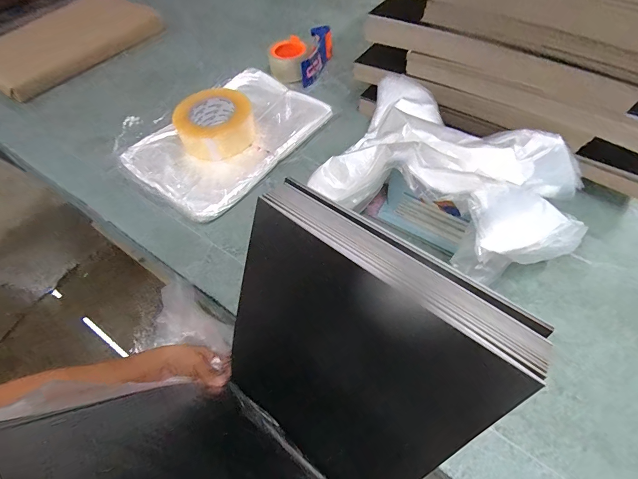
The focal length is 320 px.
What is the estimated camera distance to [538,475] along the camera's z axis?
32.4 centimetres

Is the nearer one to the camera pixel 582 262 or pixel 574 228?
pixel 574 228

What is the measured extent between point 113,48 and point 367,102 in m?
0.767

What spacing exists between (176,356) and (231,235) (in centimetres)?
19.6

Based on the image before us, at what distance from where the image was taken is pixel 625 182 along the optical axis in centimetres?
45.1

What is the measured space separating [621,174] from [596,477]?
37.7 centimetres

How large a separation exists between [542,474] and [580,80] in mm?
497

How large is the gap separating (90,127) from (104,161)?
0.458ft

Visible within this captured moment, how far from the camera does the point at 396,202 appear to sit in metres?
0.480

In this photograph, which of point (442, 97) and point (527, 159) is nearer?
point (527, 159)

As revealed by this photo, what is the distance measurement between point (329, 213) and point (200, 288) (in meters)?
0.265

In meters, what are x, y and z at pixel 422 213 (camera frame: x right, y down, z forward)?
(0.149, -0.038, 0.469)

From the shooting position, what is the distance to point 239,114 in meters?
0.571

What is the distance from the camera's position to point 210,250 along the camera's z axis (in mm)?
491

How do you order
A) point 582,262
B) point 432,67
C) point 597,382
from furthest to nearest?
1. point 432,67
2. point 582,262
3. point 597,382

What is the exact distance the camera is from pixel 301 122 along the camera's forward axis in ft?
1.985

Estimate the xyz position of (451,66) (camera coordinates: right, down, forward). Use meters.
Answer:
(0.213, -0.278, 0.522)

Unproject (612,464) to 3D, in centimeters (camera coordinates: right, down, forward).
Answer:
(29.5, 22.6, 32.7)

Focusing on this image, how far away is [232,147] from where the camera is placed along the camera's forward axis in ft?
1.887

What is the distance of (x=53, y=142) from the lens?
29.85 inches

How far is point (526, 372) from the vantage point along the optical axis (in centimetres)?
21.0

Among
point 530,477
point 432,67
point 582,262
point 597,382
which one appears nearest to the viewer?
point 530,477

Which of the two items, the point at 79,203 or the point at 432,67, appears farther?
the point at 79,203
